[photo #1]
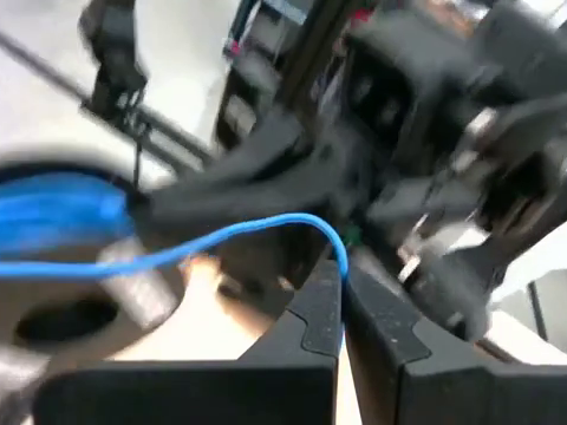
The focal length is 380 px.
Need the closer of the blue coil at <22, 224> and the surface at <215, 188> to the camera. the blue coil at <22, 224>
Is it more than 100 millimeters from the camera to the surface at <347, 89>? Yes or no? yes
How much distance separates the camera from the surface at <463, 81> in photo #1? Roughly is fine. 125 millimeters
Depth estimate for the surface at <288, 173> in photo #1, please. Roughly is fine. 147 millimeters
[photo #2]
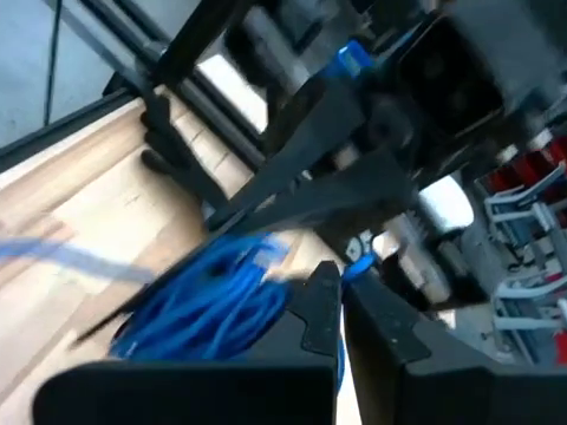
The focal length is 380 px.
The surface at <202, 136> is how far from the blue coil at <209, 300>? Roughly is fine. 502 millimeters
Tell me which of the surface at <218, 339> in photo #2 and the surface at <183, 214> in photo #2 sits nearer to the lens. the surface at <218, 339> in photo #2
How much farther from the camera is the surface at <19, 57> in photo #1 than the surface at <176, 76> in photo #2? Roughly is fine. 1194 millimeters
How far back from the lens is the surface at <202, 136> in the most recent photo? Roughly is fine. 571 millimeters
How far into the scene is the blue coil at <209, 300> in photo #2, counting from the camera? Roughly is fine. 98 millimeters
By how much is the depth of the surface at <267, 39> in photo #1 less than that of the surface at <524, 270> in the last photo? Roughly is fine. 1302 millimeters
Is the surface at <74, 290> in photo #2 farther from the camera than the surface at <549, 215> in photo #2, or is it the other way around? the surface at <549, 215> in photo #2
